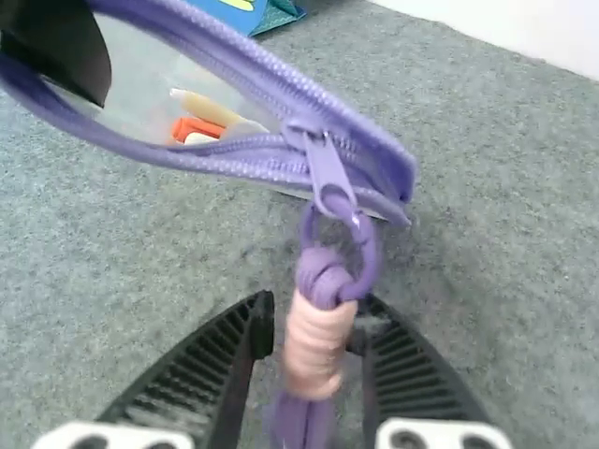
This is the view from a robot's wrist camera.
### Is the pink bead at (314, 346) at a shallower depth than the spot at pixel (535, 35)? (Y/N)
Y

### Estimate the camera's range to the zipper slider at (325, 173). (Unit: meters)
0.111 meters

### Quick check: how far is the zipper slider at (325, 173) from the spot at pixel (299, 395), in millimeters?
68 millimeters

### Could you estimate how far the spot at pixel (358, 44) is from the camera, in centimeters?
42.6 centimeters

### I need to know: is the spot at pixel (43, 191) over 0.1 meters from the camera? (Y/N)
Y

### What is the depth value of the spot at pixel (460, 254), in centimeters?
26.7 centimeters

